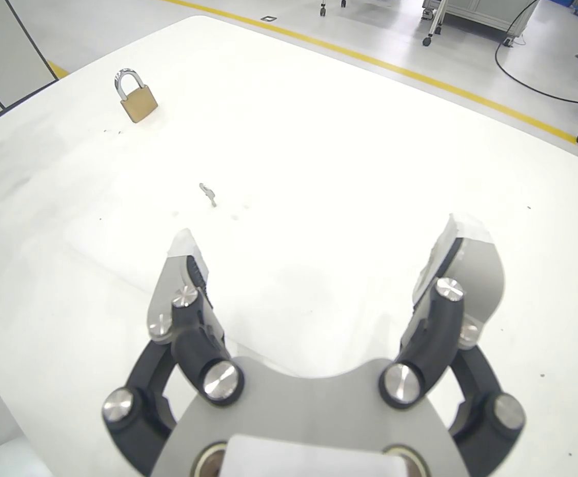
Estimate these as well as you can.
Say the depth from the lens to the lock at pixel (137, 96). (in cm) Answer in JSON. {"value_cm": 32.0}
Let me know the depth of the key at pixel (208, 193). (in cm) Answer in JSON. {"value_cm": 26.9}
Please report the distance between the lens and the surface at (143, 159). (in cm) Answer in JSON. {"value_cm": 31.2}
